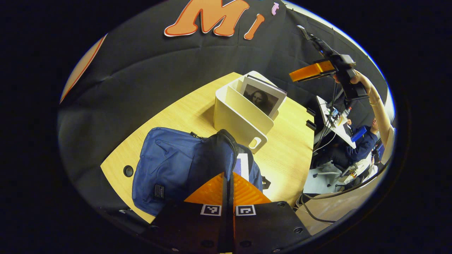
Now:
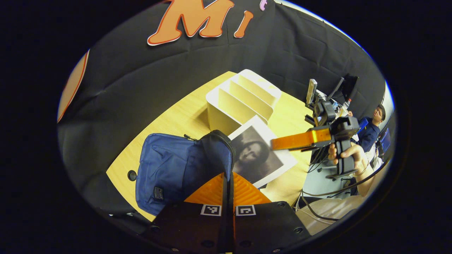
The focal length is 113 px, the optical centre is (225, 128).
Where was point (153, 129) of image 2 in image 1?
[154, 124]
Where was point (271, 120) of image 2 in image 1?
[276, 122]
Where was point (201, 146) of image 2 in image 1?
[208, 144]
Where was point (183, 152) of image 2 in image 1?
[188, 149]
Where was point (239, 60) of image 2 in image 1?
[245, 62]
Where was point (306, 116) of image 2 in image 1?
[307, 121]
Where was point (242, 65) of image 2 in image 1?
[247, 67]
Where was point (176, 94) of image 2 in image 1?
[181, 89]
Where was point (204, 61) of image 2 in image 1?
[213, 60]
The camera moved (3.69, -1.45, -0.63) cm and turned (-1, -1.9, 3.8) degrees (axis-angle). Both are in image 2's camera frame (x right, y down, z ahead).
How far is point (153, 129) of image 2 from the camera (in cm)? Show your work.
In image 1: (154, 124)
Lens distortion: too large to triangulate
Depth ≈ 45.8 cm
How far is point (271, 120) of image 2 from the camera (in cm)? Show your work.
In image 1: (276, 122)
Lens distortion: small
With the camera's turn undone = (276, 122) rotated by (1, 1.9, -3.8) degrees = (280, 116)
Parallax in x = 280 - 271 = 9 px, too small to triangulate
Depth ≈ 56.6 cm
